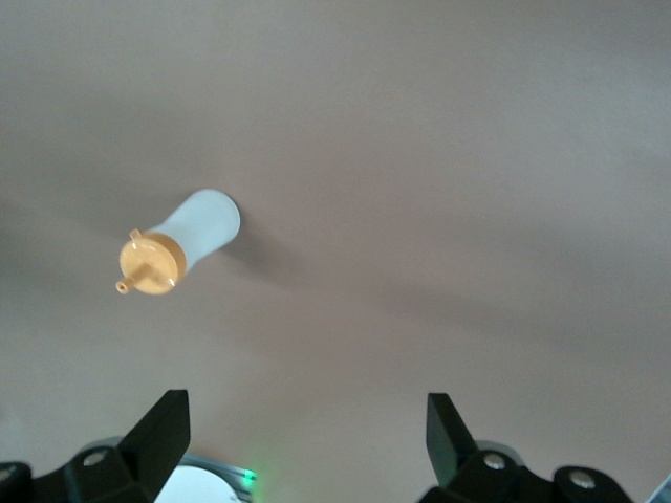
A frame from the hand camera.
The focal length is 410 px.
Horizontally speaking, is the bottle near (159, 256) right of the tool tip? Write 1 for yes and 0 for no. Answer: 0
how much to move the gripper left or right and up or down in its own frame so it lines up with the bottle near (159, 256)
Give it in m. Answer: left: 0.140 and up: 0.036
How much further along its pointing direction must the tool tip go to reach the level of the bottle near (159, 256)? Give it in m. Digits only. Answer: 0.190
